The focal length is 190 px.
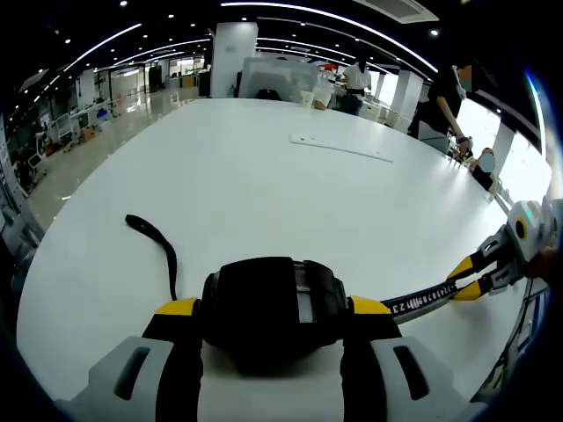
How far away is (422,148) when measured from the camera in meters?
0.829

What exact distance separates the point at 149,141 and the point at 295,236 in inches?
17.94

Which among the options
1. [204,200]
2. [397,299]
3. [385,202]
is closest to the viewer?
[397,299]

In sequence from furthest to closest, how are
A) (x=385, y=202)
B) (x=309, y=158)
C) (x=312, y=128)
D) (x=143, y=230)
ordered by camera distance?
1. (x=312, y=128)
2. (x=309, y=158)
3. (x=385, y=202)
4. (x=143, y=230)

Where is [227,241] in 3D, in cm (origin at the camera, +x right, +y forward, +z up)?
(-5.6, 20.0, -3.0)

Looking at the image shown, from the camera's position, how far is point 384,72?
4.056 metres

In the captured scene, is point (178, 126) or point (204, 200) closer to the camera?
point (204, 200)

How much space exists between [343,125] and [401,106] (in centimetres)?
560.0

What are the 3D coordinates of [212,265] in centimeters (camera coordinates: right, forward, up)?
(-6.6, 17.6, -5.2)

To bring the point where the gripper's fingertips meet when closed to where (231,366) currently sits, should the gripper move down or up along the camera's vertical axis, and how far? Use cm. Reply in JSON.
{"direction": "down", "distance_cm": 6.1}

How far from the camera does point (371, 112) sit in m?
3.024

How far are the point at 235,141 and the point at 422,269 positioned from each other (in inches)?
17.16

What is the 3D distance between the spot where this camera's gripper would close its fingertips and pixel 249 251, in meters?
0.087

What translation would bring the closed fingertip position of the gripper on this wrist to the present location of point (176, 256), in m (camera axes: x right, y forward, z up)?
(-0.104, 0.046, 0.017)

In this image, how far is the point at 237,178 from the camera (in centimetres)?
28.9

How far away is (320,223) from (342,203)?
65 mm

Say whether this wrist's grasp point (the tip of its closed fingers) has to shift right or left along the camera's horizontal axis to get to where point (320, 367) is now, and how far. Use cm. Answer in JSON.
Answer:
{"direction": "right", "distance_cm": 3.3}

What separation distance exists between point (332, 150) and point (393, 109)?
6.090 m

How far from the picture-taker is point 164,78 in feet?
11.961

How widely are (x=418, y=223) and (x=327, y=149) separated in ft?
0.896

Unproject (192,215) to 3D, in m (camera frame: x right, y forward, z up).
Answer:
(-0.109, 0.220, -0.002)

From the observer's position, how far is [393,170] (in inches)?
16.75

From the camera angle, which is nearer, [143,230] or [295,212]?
[143,230]

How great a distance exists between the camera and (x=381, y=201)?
298 millimetres

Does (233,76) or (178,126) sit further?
(233,76)

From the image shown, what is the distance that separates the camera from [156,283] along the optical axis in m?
0.144

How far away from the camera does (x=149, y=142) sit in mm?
378
